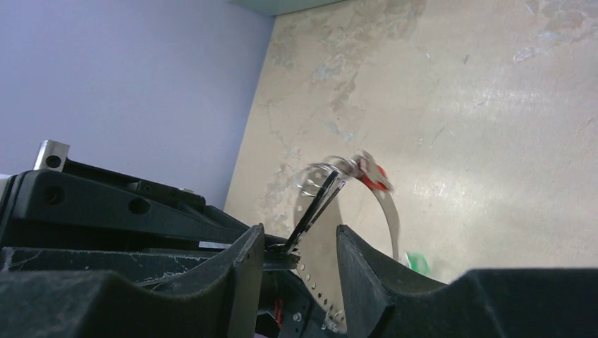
[INFO] the spot at (175, 213) distance from viewpoint: 15.0 cm
[INFO] closer one (the green tag at pixel (417, 262), the spot at (51, 175)): the spot at (51, 175)
[INFO] estimated depth of the black key at pixel (322, 204): 15.0 cm
